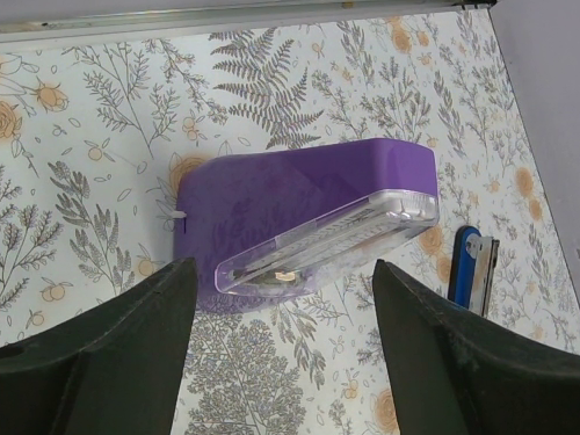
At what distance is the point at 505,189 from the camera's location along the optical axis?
575 mm

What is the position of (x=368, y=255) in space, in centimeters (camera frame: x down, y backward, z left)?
(2.1, -24.8, -4.3)

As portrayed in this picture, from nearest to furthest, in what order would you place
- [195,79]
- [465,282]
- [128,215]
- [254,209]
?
[254,209], [128,215], [195,79], [465,282]

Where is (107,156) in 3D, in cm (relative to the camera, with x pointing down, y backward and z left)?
(-4.5, -32.9, 13.3)

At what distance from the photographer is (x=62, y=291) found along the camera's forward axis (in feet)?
0.989

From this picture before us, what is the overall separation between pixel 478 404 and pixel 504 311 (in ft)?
1.737

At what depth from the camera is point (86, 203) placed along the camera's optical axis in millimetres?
317

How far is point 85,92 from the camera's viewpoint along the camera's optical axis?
32.6cm

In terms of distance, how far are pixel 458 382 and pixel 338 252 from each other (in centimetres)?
16.6

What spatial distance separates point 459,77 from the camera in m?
0.557

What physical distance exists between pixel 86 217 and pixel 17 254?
4.8cm

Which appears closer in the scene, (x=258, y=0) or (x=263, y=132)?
(x=263, y=132)

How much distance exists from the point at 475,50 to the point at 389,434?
470mm

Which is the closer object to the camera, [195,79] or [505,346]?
[505,346]

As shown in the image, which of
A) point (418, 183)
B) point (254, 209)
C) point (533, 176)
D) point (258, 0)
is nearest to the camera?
point (418, 183)

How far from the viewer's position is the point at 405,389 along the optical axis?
0.366ft

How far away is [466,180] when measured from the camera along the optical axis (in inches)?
21.14

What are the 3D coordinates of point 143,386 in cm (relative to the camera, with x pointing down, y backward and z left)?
(3.7, -9.8, 3.2)

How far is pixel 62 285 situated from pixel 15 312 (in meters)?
0.031

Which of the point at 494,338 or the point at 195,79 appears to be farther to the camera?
the point at 195,79

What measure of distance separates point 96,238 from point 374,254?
0.194 metres

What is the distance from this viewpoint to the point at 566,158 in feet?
2.029

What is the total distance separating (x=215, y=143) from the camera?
0.375 meters
